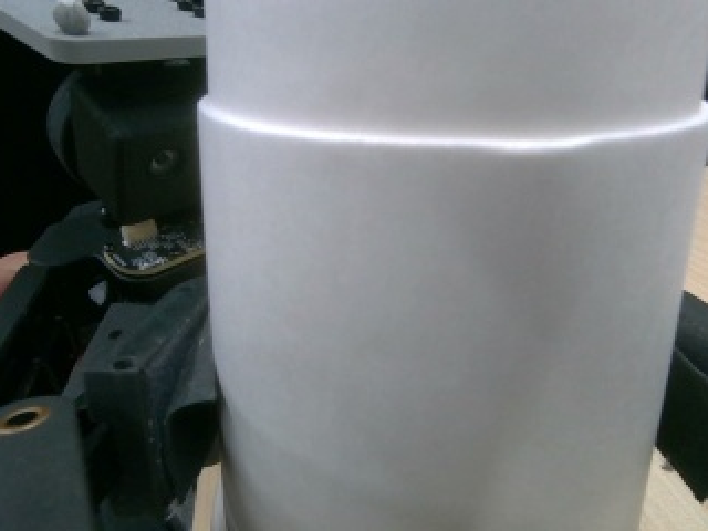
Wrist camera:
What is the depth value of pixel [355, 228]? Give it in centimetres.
That's 4.8 centimetres.
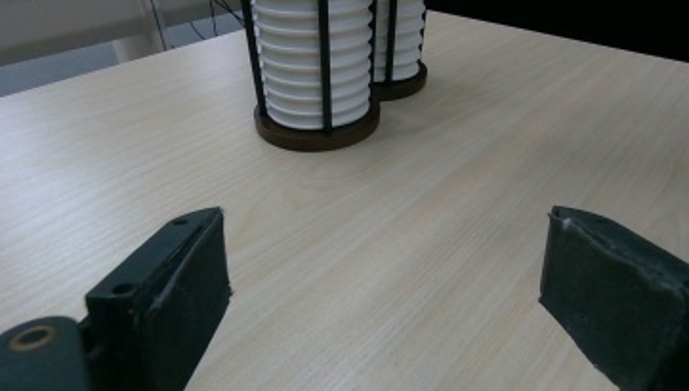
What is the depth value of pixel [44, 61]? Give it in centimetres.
That's 92.8 centimetres.
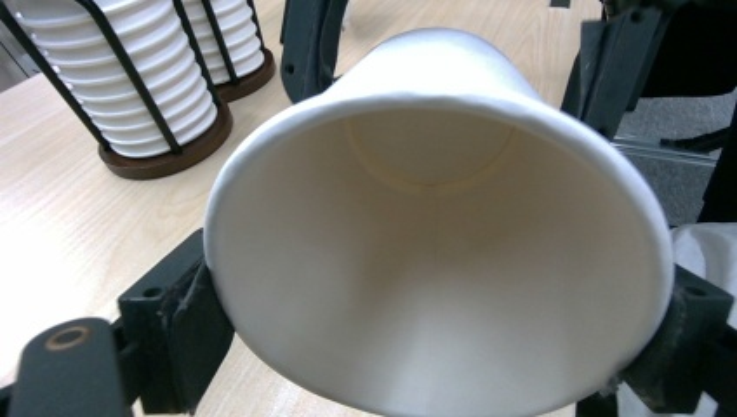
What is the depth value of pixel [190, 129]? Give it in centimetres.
That's 25.8 centimetres.
